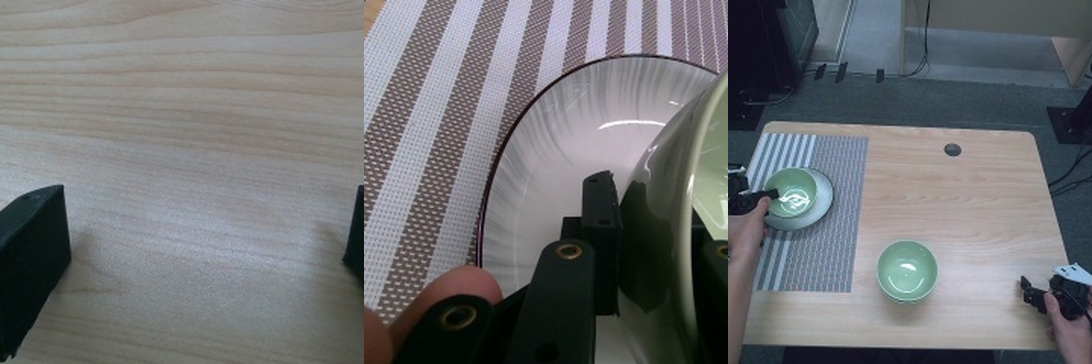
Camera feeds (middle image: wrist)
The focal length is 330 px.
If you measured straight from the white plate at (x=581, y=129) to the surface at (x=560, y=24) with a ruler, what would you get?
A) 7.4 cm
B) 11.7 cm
A
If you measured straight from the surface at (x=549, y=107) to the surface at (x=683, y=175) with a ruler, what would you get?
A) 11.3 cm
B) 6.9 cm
B
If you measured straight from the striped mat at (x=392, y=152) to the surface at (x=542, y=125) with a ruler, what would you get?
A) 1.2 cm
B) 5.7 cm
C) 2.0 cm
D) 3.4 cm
B
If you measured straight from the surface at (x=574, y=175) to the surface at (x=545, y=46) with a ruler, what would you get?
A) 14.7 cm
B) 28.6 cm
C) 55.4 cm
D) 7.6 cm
D
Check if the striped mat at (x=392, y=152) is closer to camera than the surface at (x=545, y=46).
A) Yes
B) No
A
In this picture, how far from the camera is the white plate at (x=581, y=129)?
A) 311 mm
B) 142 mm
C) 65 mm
B
